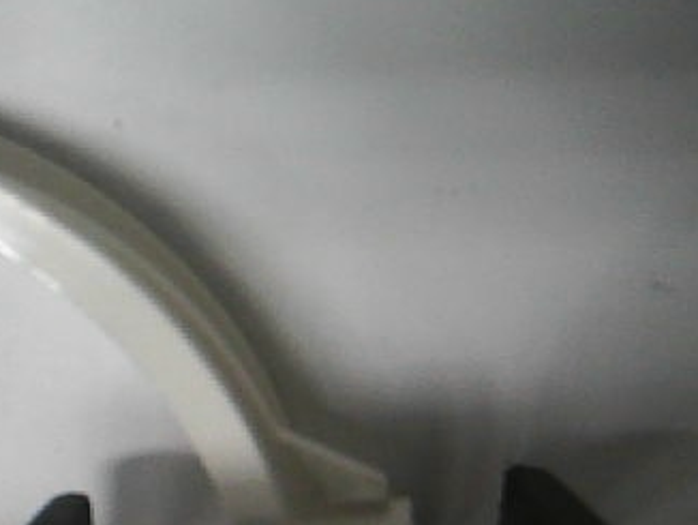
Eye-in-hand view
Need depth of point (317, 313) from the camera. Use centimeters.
12.7 cm
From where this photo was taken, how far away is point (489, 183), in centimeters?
12.5 cm
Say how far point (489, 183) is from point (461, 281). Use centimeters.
1.2 cm
